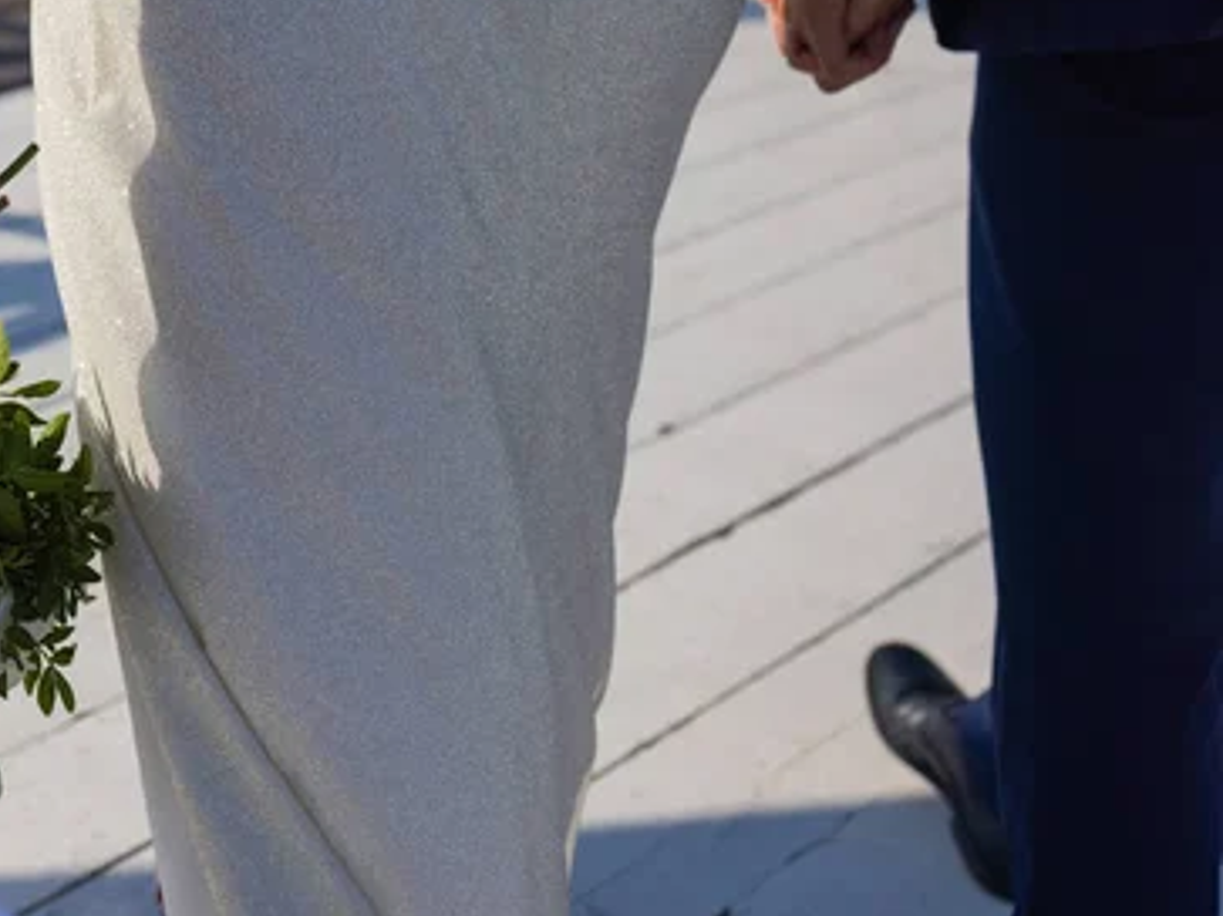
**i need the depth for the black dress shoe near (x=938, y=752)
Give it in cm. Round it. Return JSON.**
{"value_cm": 277}

